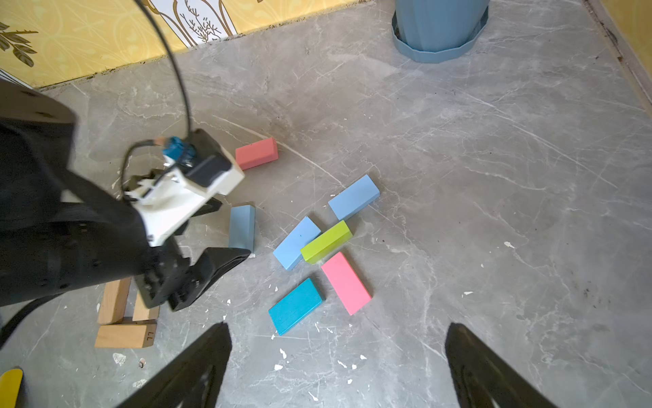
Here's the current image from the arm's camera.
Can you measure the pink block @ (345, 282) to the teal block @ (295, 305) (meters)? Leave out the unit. 0.062
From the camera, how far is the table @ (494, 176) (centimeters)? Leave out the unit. 28.0
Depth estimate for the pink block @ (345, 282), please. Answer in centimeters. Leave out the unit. 25.6
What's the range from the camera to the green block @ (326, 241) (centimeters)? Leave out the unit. 26.2
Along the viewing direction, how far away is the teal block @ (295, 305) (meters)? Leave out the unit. 0.257
